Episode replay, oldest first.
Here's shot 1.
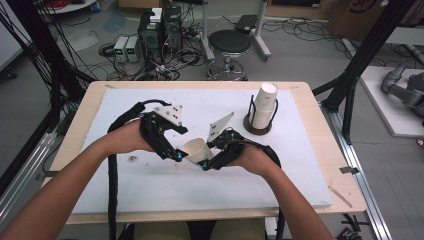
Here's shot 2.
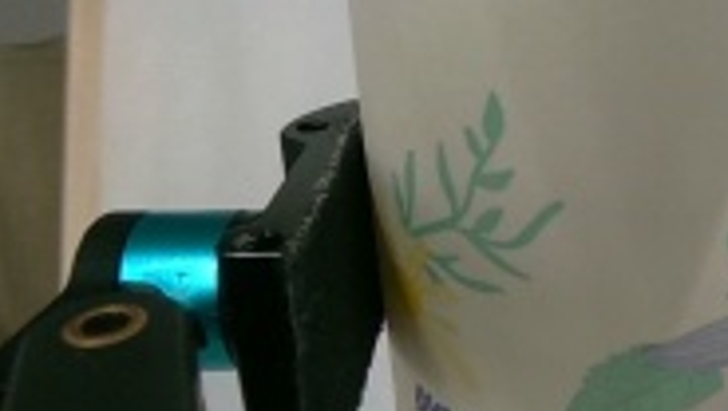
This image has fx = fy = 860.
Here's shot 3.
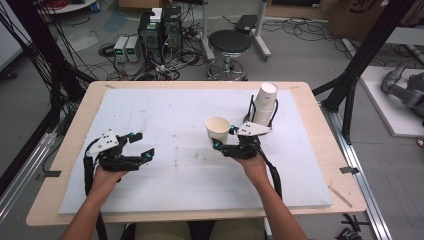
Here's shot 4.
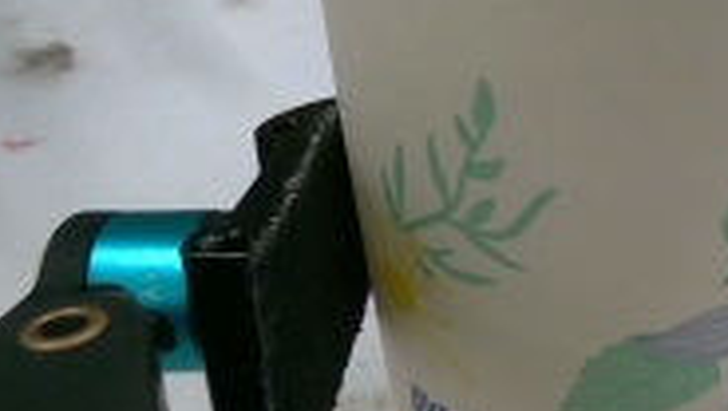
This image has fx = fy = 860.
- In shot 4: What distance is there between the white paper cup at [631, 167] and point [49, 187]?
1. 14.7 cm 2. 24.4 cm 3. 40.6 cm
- 2.
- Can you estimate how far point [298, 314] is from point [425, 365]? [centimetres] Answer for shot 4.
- 1.8 cm
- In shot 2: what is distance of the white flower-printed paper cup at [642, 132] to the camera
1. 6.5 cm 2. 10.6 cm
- 1.
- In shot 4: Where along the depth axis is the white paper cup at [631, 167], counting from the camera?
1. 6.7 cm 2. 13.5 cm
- 1.
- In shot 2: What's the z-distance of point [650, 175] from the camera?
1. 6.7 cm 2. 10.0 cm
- 1.
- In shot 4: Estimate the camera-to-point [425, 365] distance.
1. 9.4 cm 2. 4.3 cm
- 1.
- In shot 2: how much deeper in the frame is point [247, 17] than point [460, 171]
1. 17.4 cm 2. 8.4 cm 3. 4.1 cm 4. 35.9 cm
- 1.
